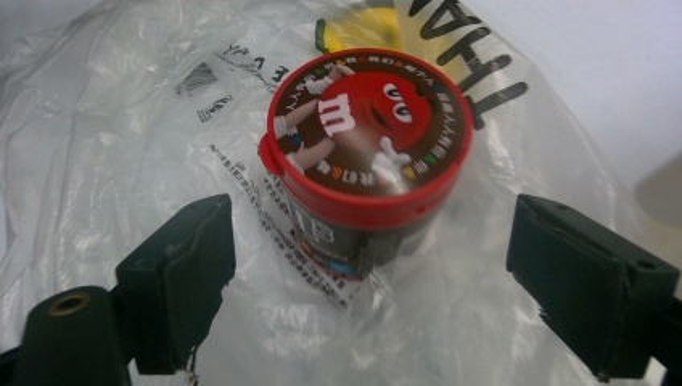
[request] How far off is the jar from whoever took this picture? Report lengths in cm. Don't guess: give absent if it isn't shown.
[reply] 9.9 centimetres.
